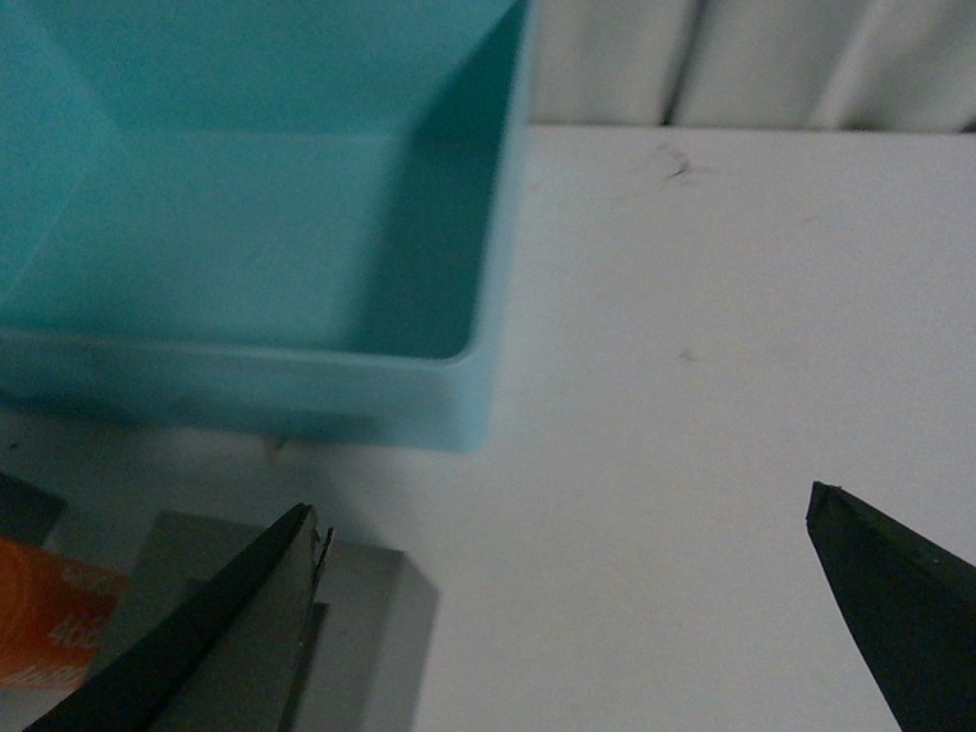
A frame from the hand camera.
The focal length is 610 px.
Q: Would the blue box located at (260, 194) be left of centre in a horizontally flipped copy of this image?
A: No
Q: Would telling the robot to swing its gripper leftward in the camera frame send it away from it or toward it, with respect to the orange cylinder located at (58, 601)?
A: Toward it
